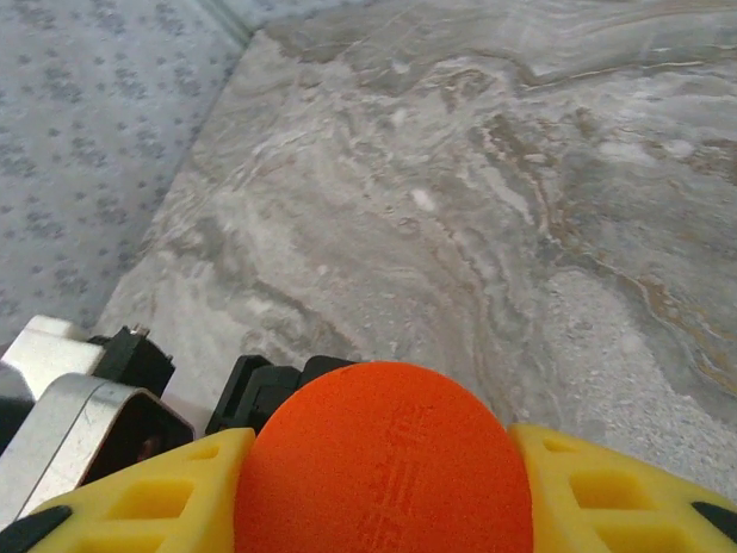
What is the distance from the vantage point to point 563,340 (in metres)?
0.295

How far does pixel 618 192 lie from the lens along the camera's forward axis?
1.025ft

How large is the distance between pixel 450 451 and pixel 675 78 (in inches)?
14.08

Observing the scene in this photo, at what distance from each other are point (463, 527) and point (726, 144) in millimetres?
322

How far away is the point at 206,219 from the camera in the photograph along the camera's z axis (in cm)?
58.8

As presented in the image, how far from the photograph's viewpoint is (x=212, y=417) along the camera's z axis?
17.5 cm

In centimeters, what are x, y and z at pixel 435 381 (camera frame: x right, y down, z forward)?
(1.2, 2.0, 8.6)

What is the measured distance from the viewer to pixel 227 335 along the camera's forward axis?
47.8 centimetres

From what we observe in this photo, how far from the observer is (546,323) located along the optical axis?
30.5 cm

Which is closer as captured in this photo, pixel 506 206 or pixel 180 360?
pixel 506 206

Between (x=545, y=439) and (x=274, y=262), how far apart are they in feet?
1.378

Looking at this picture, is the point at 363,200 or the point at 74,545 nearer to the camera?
the point at 74,545

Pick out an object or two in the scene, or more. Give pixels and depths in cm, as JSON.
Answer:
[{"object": "round cap", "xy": [383, 467], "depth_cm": 7.8}]

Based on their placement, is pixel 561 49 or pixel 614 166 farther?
pixel 561 49

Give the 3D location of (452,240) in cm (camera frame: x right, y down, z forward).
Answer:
(6.7, -2.9, 37.2)

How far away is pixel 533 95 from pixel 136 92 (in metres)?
0.572

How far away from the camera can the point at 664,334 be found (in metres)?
0.265

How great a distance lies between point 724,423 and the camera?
0.235 metres
